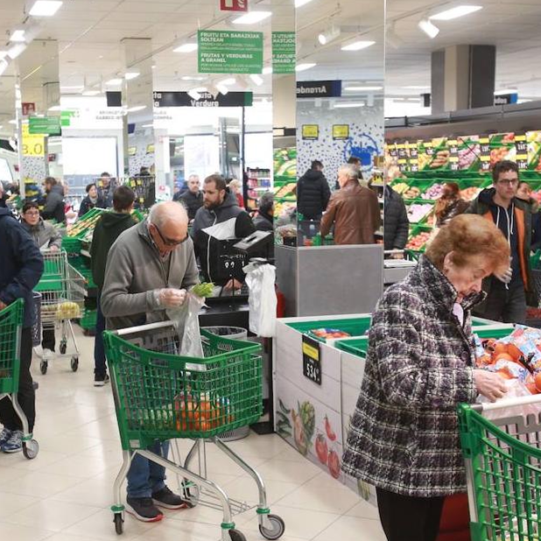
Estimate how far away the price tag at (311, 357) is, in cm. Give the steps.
Endpoints: (311, 338), (313, 382)
Actual size ≈ 25.0 cm
Apparent size = √((313 - 311)² + (382 - 338)²) = 44 px
Focal length ≈ 960 px
Distance = focal length × actual size / apparent size = 960 × 25.0 / 44 = 545.5 cm
